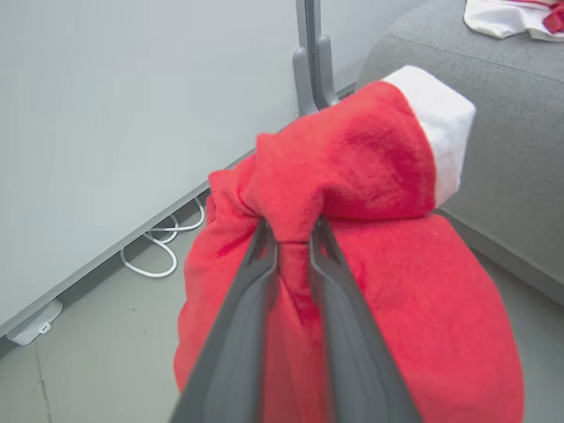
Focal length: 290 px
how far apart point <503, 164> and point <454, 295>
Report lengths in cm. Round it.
About 32 cm apart.
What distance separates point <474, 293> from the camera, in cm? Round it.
10 cm.
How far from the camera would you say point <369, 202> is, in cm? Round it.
Close to 10 cm.
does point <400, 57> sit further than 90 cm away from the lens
no
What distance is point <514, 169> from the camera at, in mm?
320 mm or so.
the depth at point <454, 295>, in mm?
96 mm.
